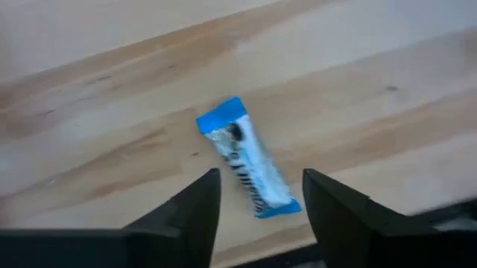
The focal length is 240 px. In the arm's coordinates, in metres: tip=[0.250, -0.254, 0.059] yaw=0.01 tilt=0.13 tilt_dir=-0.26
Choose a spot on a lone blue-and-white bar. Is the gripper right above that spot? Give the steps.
Lone blue-and-white bar: pixel (250, 167)
Going straight down, the gripper lands at: (247, 138)
Gap right in the image ≈ 0.001 m
Gap up in the image ≈ -0.020 m
Image right, in the arm's axes = (cos(yaw), sin(yaw)) = (cos(0.01), sin(0.01)) = (1.000, 0.010)
Image up, in the arm's axes = (-sin(yaw), cos(yaw)) = (-0.010, 1.000)
Move = gap right * image right + gap up * image up = 0.001 * (1.000, 0.010) + (-0.020) * (-0.010, 1.000) = (0.001, -0.020) m
New position = tip + move = (0.250, -0.254) + (0.001, -0.020) = (0.251, -0.274) m
Distance to move = sqrt(0.001^2 + (-0.020)^2) = 0.02002 m
Lined up (within 0.02 m)? 0.02002 >= 0.02, so no
